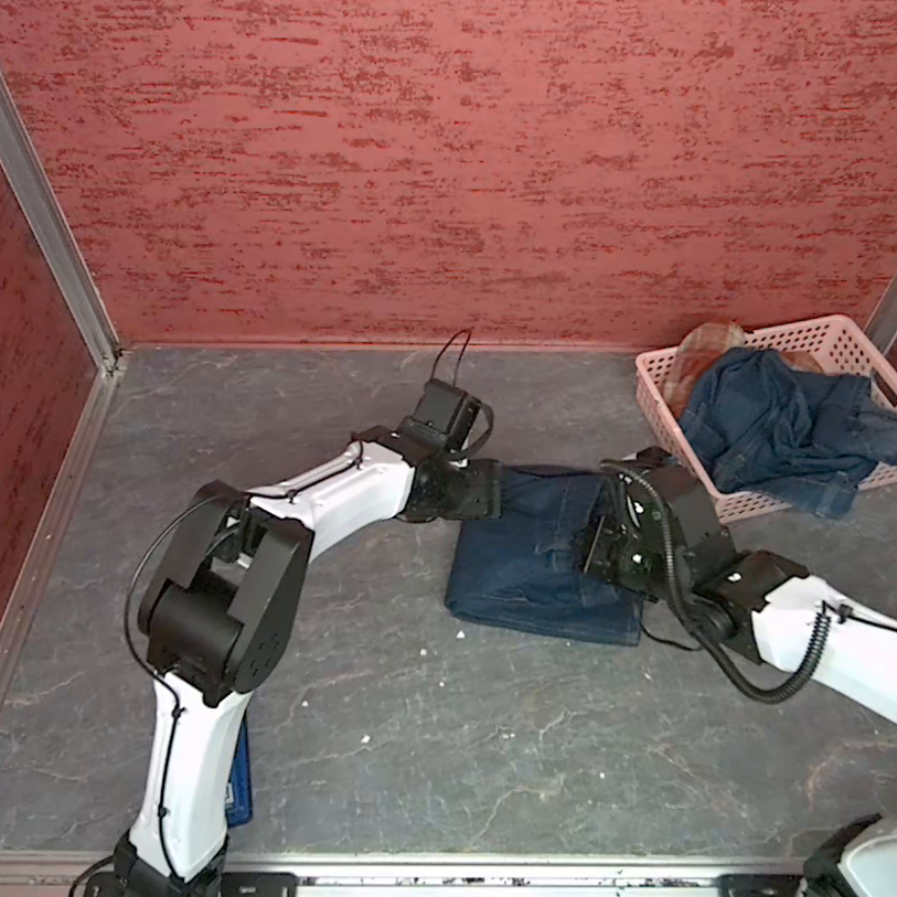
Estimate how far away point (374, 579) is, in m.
0.988
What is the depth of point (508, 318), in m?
1.231
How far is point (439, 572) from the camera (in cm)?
99.4
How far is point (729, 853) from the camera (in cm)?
79.9
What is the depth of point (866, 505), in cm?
107.0
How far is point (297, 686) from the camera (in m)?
0.898
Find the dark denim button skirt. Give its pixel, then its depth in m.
(518, 564), 0.909 m
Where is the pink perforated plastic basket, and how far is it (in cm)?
(831, 345), 121.1 cm
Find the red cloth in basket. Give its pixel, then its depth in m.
(707, 339), 1.110 m
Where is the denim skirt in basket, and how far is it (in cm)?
(760, 422), 104.0 cm
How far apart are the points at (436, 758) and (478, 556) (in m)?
0.237
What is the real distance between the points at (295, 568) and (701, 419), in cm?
68.1
